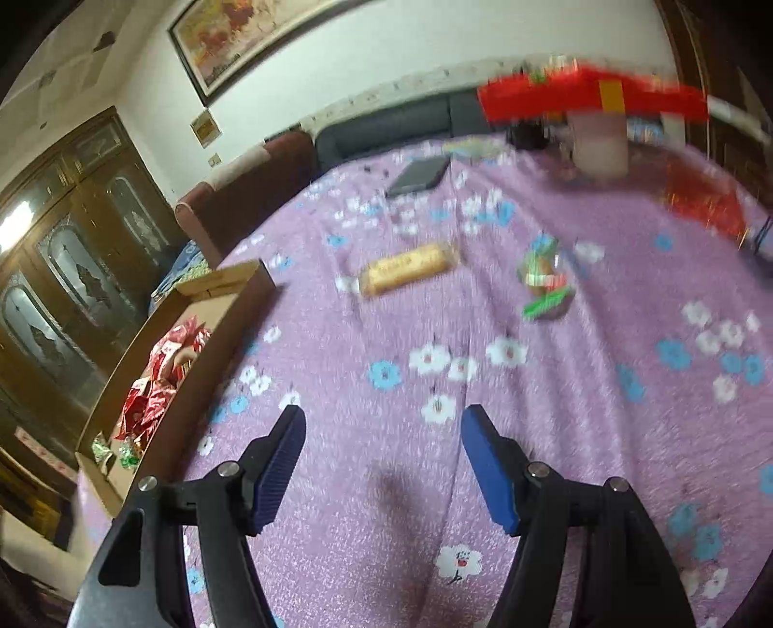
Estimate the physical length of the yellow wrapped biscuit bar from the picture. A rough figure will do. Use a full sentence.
End to end, the yellow wrapped biscuit bar spans about 9 cm.

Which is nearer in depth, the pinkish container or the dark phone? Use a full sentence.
The pinkish container and the dark phone differ in depth, and the closer of them is the pinkish container.

